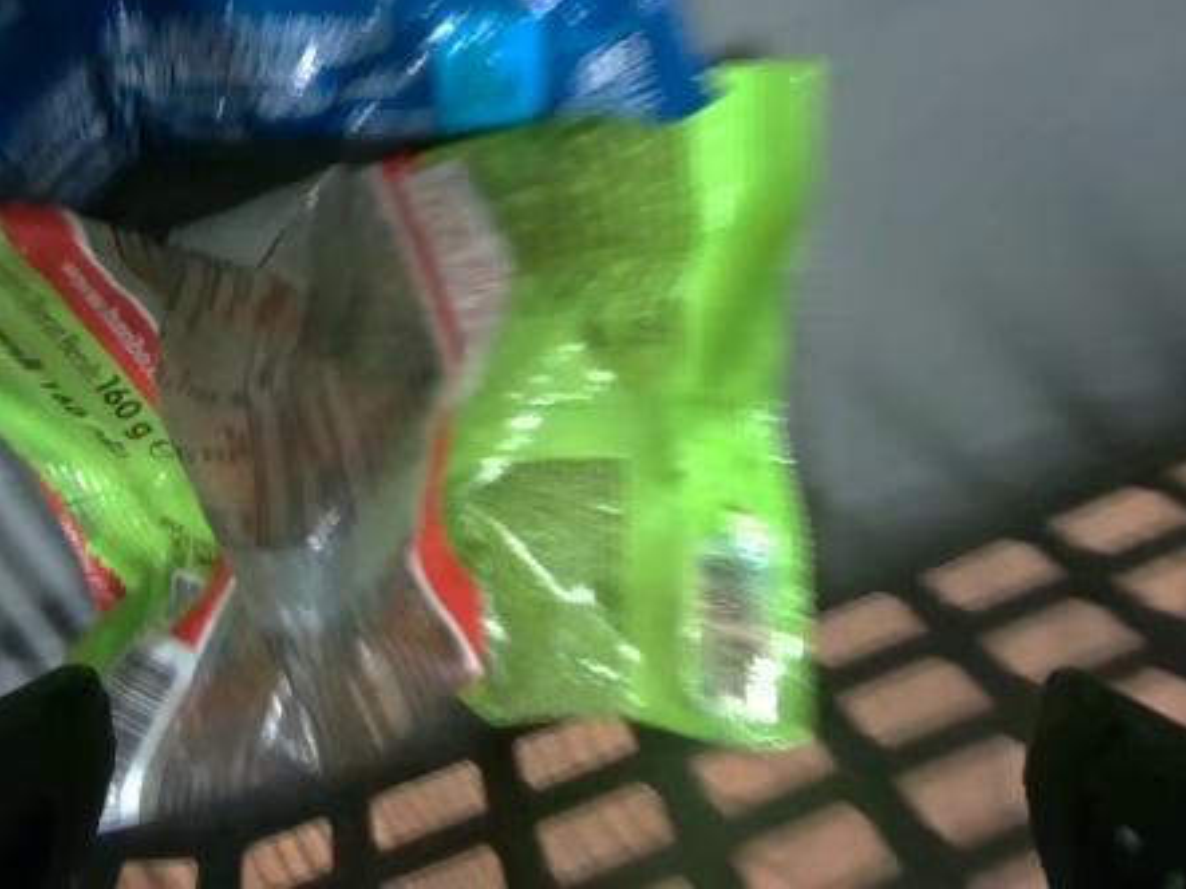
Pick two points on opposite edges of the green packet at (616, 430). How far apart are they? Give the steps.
Actual size ≈ 12.0 cm
Edge pixels: (611, 713), (623, 124)
Apparent size = √((623 − 611)² + (713 − 124)²) = 589 px
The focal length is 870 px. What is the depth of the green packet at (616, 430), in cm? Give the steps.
Distance from the camera = focal length × actual size / apparent size = 870 × 12.0 / 589 = 17.7 cm
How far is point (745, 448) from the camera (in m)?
0.182
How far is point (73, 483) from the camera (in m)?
0.155
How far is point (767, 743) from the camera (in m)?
0.182
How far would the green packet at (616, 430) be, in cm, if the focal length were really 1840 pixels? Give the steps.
Distance from the camera = focal length × actual size / apparent size = 1840 × 12.0 / 589 = 37.5 cm
